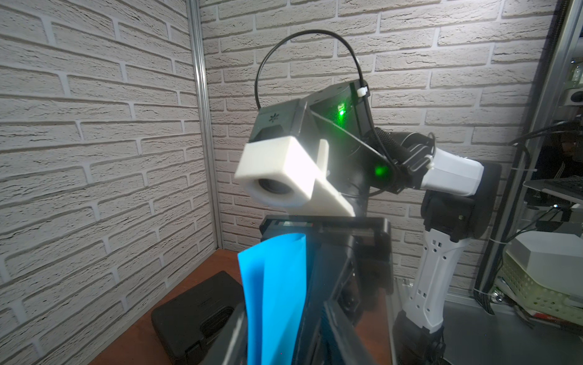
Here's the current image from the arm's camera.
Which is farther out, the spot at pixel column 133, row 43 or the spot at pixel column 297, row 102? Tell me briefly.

The spot at pixel column 133, row 43, by depth.

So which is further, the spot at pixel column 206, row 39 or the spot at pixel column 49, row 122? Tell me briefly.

The spot at pixel column 206, row 39 is the more distant one.

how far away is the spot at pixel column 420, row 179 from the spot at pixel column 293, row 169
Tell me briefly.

The distance is about 223 millimeters.

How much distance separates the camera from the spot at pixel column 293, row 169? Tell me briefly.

Around 104 millimeters.

